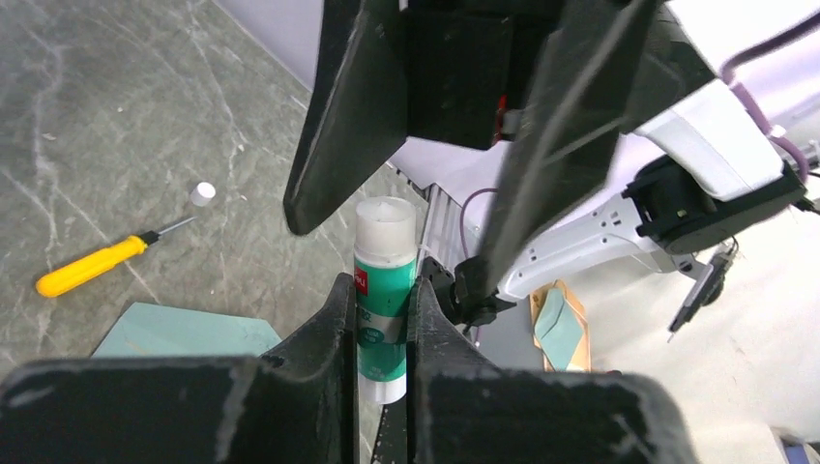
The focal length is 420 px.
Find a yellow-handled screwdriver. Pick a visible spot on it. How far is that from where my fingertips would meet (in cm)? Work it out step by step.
Where the fingertips would meet: at (391, 283), depth ≈ 14.9 cm
Yellow-handled screwdriver: at (98, 263), depth ≈ 35.3 cm
Ahead = object depth - fingertip depth = 35.3 - 14.9 = 20.4 cm
Right of the fingertips ≈ -26.0 cm
Down from the fingertips ≈ 0.7 cm
Total distance = sqrt(ahead^2 + right^2 + down^2) = sqrt(20.4^2 + (-26.0)^2 + 0.7^2) = 33.1 cm
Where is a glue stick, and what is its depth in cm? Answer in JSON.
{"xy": [385, 250], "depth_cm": 11.7}
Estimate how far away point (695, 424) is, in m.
1.844
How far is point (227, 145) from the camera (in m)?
0.525
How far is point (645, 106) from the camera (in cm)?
22.7
